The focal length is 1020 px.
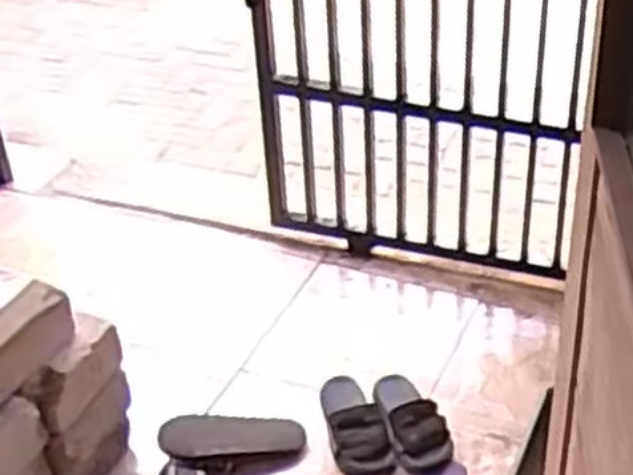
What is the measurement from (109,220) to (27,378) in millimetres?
1063

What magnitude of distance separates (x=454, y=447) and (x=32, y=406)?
2.489 ft

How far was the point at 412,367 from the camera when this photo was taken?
2.29 m

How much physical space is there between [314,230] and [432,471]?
843mm

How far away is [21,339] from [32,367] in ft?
0.16

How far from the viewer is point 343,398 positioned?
2.13m

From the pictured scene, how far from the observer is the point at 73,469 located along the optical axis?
75.29 inches

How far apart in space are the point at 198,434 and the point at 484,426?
56.8cm

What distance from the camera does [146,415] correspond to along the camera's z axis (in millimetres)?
2307

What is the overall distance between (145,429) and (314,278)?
51.1 centimetres

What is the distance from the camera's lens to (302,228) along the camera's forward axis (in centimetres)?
262.4

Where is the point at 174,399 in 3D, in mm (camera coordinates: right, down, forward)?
(-301, 359, 2340)

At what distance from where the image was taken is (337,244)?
8.475 ft

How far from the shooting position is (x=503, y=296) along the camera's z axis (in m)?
2.34

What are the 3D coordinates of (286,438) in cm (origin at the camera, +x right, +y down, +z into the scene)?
(-5.2, 39.1, 202.2)

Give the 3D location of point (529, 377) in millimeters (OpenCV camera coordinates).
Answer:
(475, 311, 2224)

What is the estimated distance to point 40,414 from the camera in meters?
1.77

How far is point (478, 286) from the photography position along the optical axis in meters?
2.40
